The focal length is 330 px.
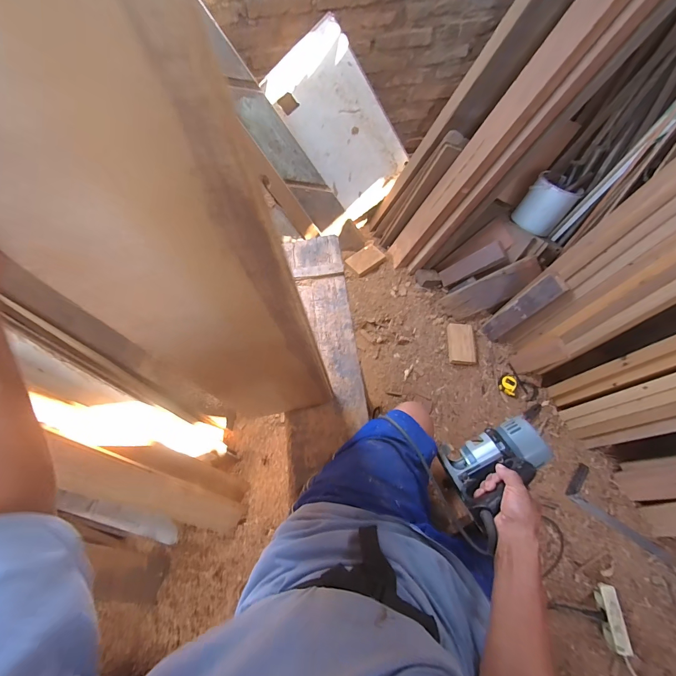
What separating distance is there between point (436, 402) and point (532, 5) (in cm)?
129.0

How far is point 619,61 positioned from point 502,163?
346 mm

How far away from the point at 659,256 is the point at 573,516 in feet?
2.788

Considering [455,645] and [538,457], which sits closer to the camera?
[455,645]

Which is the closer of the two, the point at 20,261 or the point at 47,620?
the point at 47,620

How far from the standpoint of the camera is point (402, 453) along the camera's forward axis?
23.69 inches

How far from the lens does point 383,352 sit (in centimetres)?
141.0

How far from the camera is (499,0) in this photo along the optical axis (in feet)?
3.661

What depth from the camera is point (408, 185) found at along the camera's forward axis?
1.449 m

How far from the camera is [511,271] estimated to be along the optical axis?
130.1cm

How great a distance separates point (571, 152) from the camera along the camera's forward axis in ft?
4.093

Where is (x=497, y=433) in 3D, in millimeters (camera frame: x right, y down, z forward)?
(331, 199, 693)

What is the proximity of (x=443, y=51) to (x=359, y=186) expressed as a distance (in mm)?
557

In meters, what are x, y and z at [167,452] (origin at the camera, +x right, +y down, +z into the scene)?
(-0.412, 0.276, 0.805)

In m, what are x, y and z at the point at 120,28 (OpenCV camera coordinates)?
(-0.107, -0.152, 0.164)

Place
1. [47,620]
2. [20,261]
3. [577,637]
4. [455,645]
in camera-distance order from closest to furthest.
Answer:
[47,620], [20,261], [455,645], [577,637]

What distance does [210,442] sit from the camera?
1.069m

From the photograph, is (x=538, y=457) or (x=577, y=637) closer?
(x=538, y=457)

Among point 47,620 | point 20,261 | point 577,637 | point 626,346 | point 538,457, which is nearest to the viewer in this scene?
point 47,620

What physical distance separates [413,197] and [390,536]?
1.321 meters

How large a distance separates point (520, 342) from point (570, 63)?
0.881m

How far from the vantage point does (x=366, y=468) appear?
0.570 metres

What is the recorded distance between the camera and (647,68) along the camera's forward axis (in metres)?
1.039
